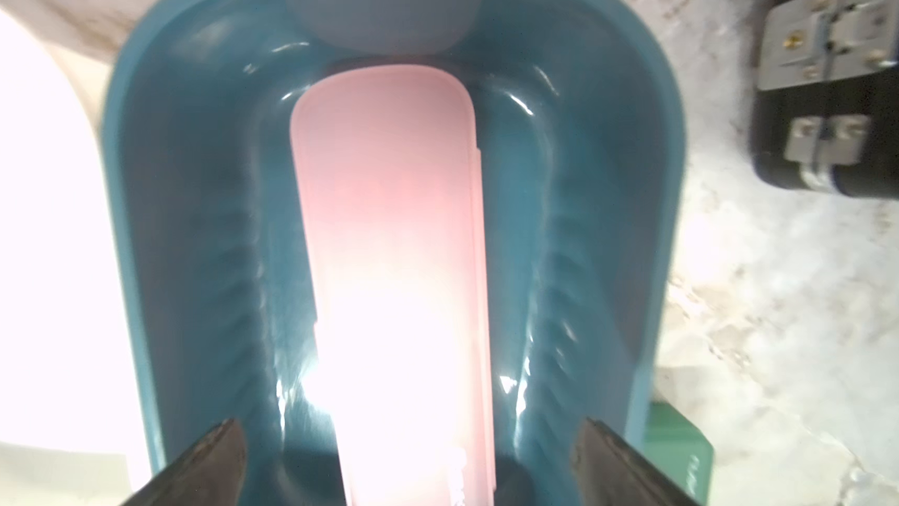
Query: Left or right of the gripper: the blue bin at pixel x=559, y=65?
Result: right
Query: Identify whether the pink case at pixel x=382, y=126 is left or right of the gripper in the image.
Result: left
Query: Forward distance along the approach axis, fingertips to the pink case? I need it in mm. Roughly is fine.
Result: 76mm
